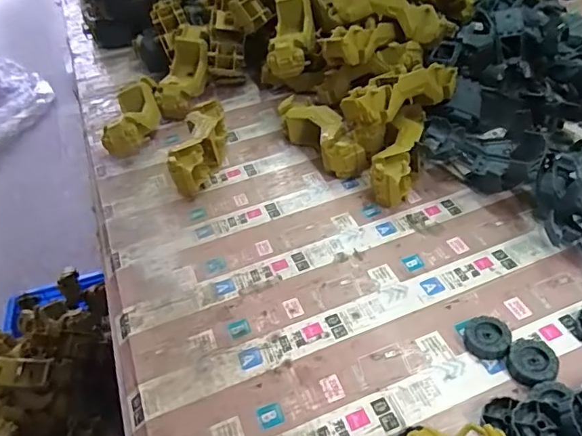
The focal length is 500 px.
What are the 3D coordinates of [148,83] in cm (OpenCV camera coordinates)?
(-22.8, -21.6, 81.1)

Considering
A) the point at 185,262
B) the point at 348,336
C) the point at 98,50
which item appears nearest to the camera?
the point at 348,336

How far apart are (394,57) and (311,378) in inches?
18.02

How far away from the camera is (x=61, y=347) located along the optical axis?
1.01 m

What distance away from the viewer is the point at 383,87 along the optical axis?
0.60 metres

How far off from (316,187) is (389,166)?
10.7 cm

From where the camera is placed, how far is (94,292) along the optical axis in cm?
129.0

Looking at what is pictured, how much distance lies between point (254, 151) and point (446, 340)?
1.297 feet

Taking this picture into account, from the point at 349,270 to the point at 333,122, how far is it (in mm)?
213

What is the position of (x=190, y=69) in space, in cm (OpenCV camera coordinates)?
(-17.1, -25.3, 85.6)

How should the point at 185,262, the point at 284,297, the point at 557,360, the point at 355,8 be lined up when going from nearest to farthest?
the point at 557,360 < the point at 284,297 < the point at 185,262 < the point at 355,8

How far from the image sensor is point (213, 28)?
2.767ft

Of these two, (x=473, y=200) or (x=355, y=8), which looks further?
(x=355, y=8)

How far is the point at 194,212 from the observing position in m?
0.63

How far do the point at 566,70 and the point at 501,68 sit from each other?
0.283 ft

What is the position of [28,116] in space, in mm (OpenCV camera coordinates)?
(-1298, -501, 2529)

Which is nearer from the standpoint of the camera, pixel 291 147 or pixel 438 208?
pixel 438 208

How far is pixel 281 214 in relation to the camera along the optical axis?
60.9 cm

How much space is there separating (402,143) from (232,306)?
0.28 meters

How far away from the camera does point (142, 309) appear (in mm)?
519

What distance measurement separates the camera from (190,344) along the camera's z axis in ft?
1.56

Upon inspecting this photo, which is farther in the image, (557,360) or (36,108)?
(36,108)

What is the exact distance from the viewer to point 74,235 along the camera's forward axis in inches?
69.79
